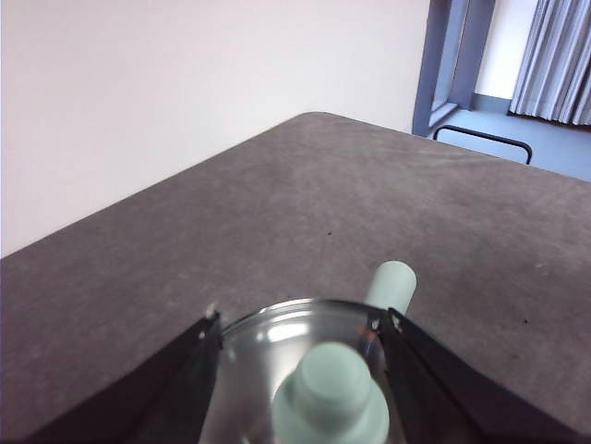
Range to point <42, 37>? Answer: 465 millimeters.
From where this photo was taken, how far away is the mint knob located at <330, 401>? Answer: 160 millimeters.
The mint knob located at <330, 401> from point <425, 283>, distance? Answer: 342 millimeters.
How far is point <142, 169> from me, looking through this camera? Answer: 627 millimeters.
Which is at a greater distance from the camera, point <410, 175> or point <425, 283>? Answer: Point <410, 175>.
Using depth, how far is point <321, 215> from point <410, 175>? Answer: 188 millimeters.
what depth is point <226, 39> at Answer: 669 millimeters.
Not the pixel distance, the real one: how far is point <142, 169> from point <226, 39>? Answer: 246 millimeters.
